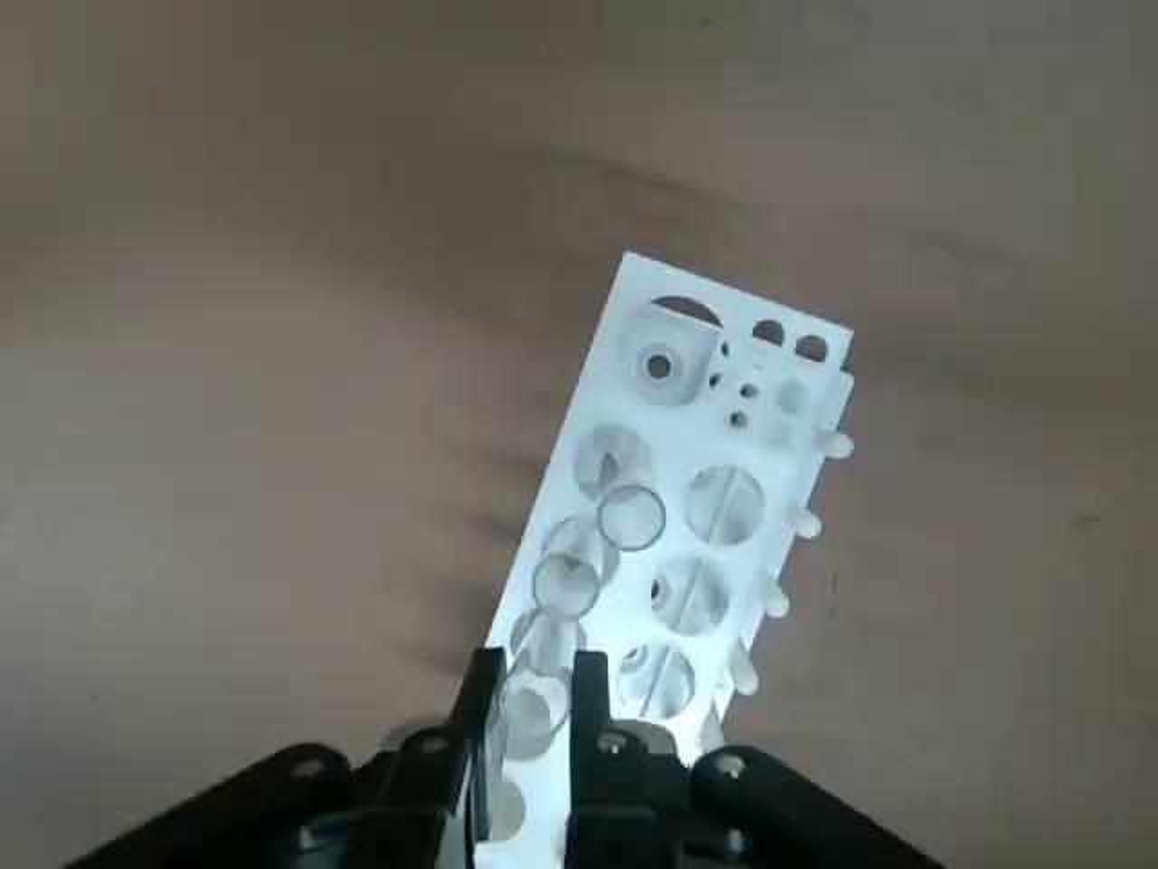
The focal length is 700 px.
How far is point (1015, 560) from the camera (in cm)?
28.9
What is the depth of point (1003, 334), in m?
0.283
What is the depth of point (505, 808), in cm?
20.0
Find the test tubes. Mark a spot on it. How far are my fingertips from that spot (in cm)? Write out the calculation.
Where the fingertips would meet: at (543, 683), depth ≈ 15.6 cm
Test tubes: at (630, 515), depth ≈ 18.4 cm
Ahead = object depth - fingertip depth = 18.4 - 15.6 = 2.8 cm
Right of the fingertips ≈ 2.1 cm
Down from the fingertips ≈ -3.4 cm
Distance = √(ahead² + right² + down²) = √(2.8² + 2.1² + (-3.4)²) = 4.9 cm
